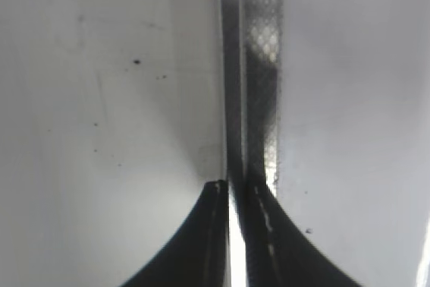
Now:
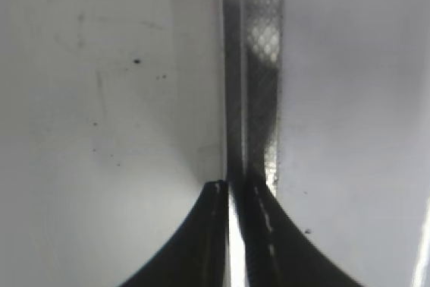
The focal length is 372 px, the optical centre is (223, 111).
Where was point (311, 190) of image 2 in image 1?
[312, 190]
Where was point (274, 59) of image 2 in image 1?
[273, 59]
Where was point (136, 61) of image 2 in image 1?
[135, 62]
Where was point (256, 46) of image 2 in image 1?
[255, 46]
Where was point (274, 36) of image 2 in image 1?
[273, 35]
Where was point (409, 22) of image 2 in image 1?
[410, 20]
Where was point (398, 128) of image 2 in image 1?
[400, 127]
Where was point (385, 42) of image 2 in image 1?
[386, 40]
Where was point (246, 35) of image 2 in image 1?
[245, 35]
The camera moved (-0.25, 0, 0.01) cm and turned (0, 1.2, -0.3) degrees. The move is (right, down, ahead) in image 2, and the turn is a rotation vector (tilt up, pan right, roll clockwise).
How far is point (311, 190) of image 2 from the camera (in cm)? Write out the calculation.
Match in image 1: (312, 190)
Lens distortion: small
With the camera's turn undone = (312, 190) rotated by (0, -1.2, 0.3) degrees = (303, 190)
Disparity in x = 303 - 311 = -8 px, too small to triangulate
Estimated depth ~ 13.0 cm
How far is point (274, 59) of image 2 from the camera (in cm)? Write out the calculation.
Match in image 1: (273, 59)
Lens distortion: small
With the camera's turn undone = (273, 59) rotated by (0, -1.2, 0.3) degrees = (265, 59)
Disparity in x = 265 - 274 = -9 px, too small to triangulate
Estimated depth ~ 11.4 cm
